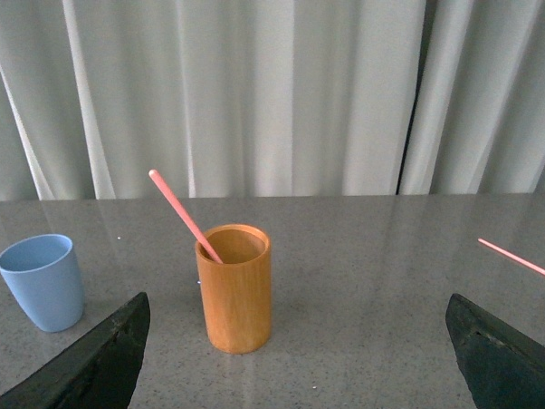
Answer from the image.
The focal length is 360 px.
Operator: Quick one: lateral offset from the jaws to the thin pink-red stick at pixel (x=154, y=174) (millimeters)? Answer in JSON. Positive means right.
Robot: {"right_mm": -101}
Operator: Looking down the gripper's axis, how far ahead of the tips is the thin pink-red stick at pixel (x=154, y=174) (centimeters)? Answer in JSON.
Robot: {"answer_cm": 21.0}
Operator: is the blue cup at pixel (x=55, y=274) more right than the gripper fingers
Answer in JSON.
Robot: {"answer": false}
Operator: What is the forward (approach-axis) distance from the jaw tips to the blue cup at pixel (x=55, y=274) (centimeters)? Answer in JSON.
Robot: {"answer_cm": 23.8}
